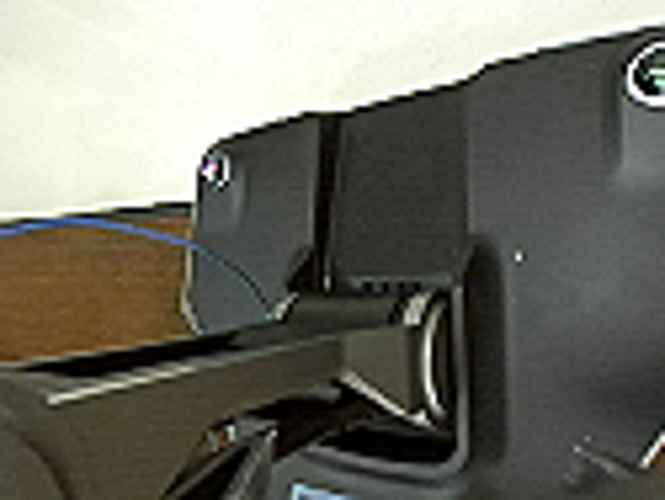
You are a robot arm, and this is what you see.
Estimate how far pixel (630,273) lies from pixel (476,247) in the physical scene. [cm] No need to be exact.
approx 13cm

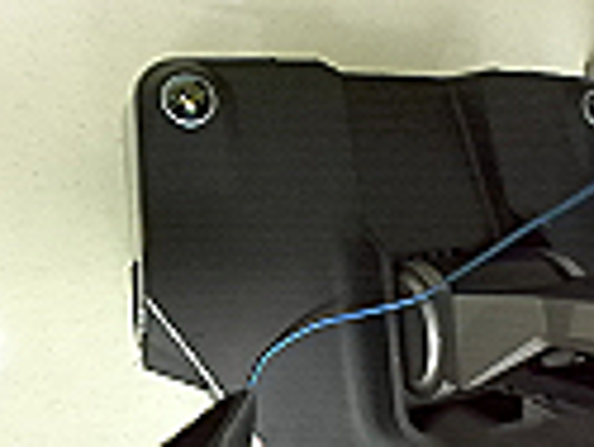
Estimate how far pixel (358,164) lies from pixel (491,230) in the physical scene. [cm] No need to be exact.
approx 19cm

